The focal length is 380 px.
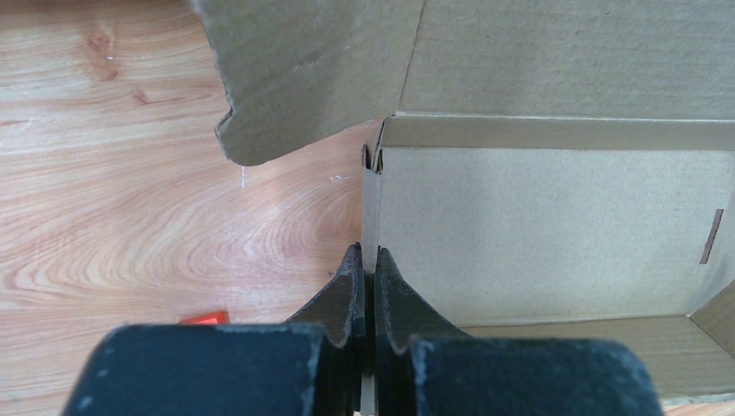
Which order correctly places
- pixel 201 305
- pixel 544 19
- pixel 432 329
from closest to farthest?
pixel 432 329, pixel 544 19, pixel 201 305

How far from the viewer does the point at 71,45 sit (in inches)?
7.82

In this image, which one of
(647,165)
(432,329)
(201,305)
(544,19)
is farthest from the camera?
(201,305)

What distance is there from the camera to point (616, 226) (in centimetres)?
17.9

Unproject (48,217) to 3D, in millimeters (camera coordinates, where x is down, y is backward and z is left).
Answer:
(3, -195, 171)

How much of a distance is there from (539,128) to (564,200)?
0.161ft

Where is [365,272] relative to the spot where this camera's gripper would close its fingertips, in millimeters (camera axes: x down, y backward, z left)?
(1, 34, 1)

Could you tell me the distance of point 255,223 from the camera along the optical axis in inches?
8.25

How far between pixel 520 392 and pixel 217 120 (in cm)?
21.3

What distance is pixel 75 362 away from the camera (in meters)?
0.195

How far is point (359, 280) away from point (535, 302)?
11.8cm

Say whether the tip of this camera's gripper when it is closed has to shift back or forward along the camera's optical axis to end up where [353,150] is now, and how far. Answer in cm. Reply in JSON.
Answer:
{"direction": "forward", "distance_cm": 6.8}

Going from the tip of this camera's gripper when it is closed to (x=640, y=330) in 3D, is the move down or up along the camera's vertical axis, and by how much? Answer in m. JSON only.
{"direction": "down", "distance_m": 0.043}

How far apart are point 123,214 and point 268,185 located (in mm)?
78

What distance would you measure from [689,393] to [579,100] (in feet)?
0.441

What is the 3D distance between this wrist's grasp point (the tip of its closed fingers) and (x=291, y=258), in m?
0.078

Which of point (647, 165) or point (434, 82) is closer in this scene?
point (434, 82)

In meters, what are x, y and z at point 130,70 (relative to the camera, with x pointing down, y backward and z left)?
(-0.077, -0.202, 0.133)

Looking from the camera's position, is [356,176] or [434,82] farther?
[356,176]

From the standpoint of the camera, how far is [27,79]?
0.195m

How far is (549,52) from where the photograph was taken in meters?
0.106

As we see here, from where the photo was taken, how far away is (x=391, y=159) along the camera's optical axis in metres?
0.160

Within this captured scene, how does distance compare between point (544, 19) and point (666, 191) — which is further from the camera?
point (666, 191)

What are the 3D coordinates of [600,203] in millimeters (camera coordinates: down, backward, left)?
(-4, -175, -106)

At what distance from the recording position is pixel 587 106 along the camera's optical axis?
0.408ft

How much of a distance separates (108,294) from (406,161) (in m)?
0.173

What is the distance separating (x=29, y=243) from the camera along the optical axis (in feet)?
0.635
